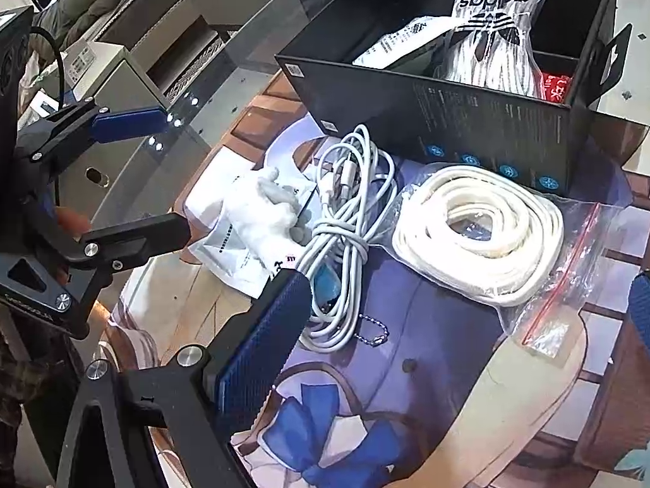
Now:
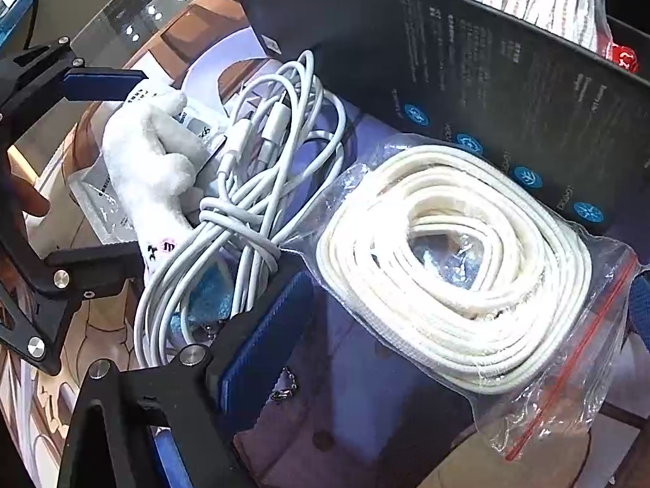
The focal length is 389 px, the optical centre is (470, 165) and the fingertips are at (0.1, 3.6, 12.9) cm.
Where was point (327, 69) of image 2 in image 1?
[376, 132]
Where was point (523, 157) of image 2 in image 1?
[502, 160]
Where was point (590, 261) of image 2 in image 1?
[561, 214]
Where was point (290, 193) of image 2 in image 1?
[369, 211]
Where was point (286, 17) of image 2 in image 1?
[339, 107]
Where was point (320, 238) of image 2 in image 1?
[394, 232]
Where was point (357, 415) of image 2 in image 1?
[429, 343]
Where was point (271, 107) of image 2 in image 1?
[343, 164]
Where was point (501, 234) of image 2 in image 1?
[501, 209]
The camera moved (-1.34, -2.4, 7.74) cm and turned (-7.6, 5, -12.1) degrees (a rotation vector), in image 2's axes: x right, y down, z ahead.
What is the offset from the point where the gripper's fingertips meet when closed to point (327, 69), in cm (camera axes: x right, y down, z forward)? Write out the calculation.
Same point in image 1: (376, 132)
Lens distortion: too large to triangulate
Estimated depth ≈ 14.0 cm
Right of the camera ≈ -5.6 cm
Down from the camera ≈ -3.7 cm
From the fingertips = (right, down, depth) − fingertips = (-5.6, -3.7, 14.0) − (0.1, 3.6, 12.9) = (-5.7, -7.3, 1.1) cm
Between the fingers? no
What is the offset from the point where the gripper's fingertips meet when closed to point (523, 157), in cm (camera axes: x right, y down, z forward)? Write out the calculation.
Same point in image 1: (502, 160)
Lens distortion: small
Corrected for the turn = (502, 160) rotated by (7.6, -5, 12.1) degrees = (474, 112)
Parallax in x = 474 − 523 = -49 px
Pixels from centre = 474 − 470 = 4 px
Depth = (focal length × move right − pixels from centre × move ahead) ÷ parallax = (389 × (-1.34) − 4 × 7.74) ÷ (-49) = (-521.26 − 30.96) ÷ (-49) = -552.22 ÷ (-49) = 11.3 cm
Right of the camera = (x − centre x) × depth ÷ focal length = (523 − 470) × 11.3 ÷ 389 = 1.5 cm
Down from the camera = (y − centre y) × depth ÷ focal length = (157 − 165) × 11.3 ÷ 389 = -0.2 cm
From the fingertips = (right, down, depth) − fingertips = (1.5, -0.2, 11.3) − (0.1, 3.6, 12.9) = (1.4, -3.8, -1.6) cm
Between the fingers? no
